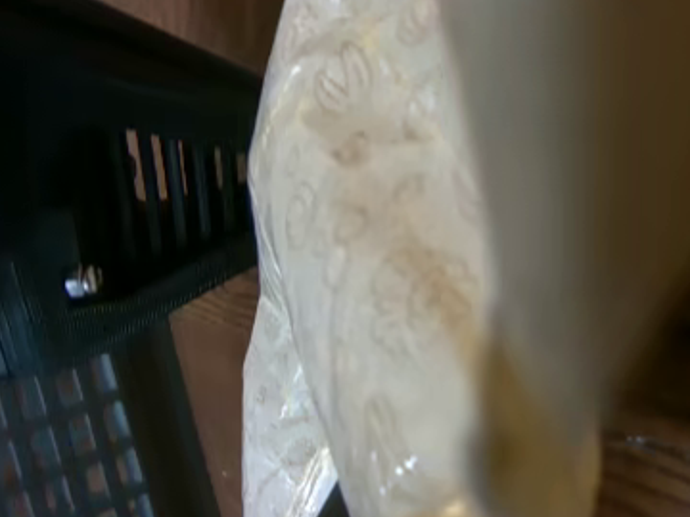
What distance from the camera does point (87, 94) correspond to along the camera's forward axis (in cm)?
11.5

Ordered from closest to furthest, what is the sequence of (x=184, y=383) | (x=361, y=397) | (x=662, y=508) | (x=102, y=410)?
(x=662, y=508), (x=361, y=397), (x=184, y=383), (x=102, y=410)

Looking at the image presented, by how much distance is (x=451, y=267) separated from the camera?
0.10m

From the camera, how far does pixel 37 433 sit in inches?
18.29

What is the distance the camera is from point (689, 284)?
0.08 m

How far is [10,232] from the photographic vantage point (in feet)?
0.40

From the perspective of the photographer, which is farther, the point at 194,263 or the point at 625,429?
the point at 194,263

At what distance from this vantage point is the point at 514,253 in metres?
0.09

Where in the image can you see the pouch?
(405, 259)

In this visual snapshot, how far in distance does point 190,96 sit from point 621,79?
8.0 cm

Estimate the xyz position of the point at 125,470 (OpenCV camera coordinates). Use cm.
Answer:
(-15.8, 15.5, 48.7)

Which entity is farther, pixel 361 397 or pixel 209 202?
pixel 209 202

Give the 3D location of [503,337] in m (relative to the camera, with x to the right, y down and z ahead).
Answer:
(0.025, 0.012, 0.095)

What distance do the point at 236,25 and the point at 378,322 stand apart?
14.5 cm

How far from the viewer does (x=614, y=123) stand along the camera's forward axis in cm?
8.1

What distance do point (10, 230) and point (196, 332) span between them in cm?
26.3

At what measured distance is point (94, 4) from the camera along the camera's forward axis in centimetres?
12.1
